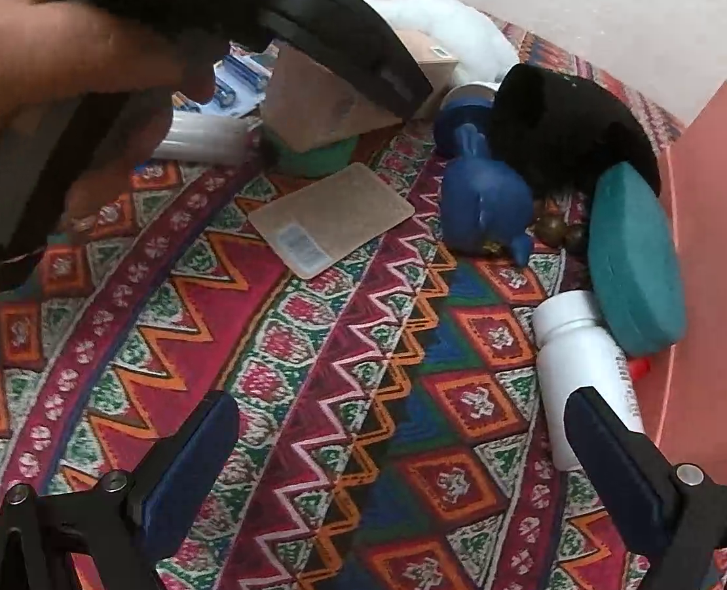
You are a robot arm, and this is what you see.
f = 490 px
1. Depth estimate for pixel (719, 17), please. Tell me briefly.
Pixel (719, 17) is at a depth of 17.8 inches.
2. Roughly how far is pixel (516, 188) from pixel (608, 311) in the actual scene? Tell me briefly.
Measured in 3D, the distance from pixel (516, 188) to pixel (608, 311) is 3.4 inches.
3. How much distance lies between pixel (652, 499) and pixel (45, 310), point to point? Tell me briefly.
Pixel (652, 499) and pixel (45, 310) sit about 9.7 inches from each other.
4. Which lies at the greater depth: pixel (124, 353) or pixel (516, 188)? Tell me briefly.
Out of pixel (124, 353) and pixel (516, 188), the one further from the camera is pixel (516, 188).
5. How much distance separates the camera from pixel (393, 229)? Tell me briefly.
Pixel (393, 229) sits 10.1 inches from the camera.
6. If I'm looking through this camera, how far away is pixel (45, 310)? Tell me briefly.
The distance between the lens and pixel (45, 310) is 7.8 inches.
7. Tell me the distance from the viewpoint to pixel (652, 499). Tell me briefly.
In camera coordinates, pixel (652, 499) has a depth of 2.4 inches.
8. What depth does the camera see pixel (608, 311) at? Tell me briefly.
The camera sees pixel (608, 311) at a depth of 8.2 inches.
